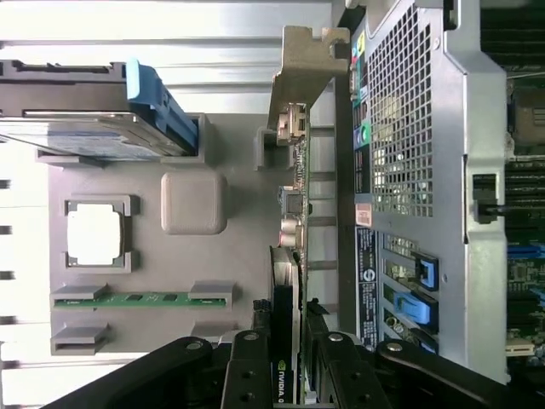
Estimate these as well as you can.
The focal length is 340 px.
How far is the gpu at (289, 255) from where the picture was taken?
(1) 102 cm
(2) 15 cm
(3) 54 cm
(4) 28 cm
(2)

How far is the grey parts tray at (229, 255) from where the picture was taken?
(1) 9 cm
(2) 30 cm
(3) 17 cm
(2)

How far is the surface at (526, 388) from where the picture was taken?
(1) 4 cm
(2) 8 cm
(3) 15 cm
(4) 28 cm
(4)

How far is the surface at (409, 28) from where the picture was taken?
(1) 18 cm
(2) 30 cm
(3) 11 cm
(1)

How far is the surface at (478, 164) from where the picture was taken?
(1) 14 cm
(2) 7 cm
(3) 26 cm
(1)

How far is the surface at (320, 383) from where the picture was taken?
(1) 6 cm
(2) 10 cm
(2)

